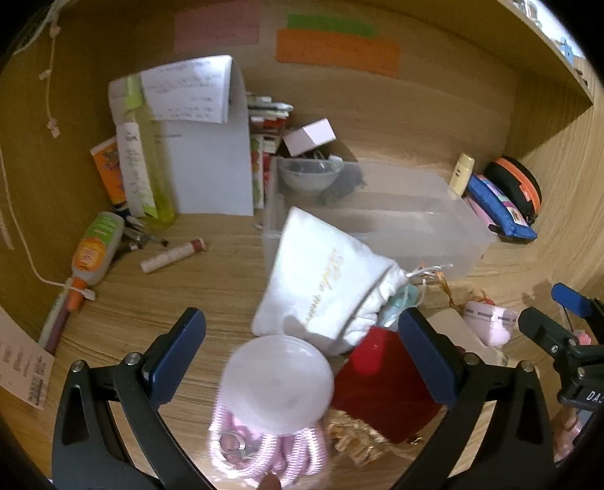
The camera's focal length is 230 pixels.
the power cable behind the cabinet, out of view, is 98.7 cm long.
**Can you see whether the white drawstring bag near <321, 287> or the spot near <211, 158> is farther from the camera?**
spot near <211, 158>

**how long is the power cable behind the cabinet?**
the power cable behind the cabinet is 98.7 cm long.

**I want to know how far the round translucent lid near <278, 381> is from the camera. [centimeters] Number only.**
11.7

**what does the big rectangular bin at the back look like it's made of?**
clear plastic

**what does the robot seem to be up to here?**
it looks like it's reaching in to pick up or sort small items on a cluttered wooden shelf.

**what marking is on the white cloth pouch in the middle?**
faint gold-coloured lettering

